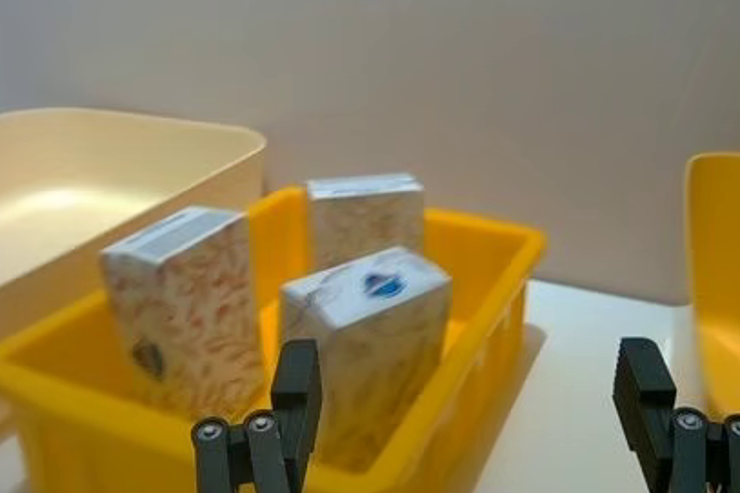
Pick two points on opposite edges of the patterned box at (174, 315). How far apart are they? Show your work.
Physical size ≈ 6.5 cm
Endpoints: (120, 322), (255, 307)
Size in pixels = √((255 − 120)² + (322 − 307)²) = 136 px
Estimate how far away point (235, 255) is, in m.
0.338
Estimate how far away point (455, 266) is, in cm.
44.0
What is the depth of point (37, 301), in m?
0.341
